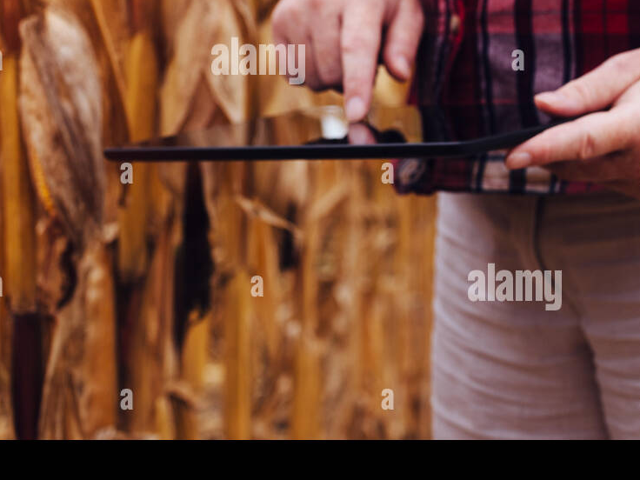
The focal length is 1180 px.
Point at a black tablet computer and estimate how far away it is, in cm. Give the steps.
Pixel: (325, 140)
Endpoints: (104, 150), (556, 123)
Size in the image = sqrt((556 - 104)^2 + (150 - 123)^2) = 453 px
Actual size: about 23.9 cm
Distance from the camera = focal length * actual size / size in the image = 1180 * 23.9 / 453 = 62.3 cm
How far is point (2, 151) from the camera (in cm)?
76.7
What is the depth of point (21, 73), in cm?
76.9
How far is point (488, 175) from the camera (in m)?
0.77
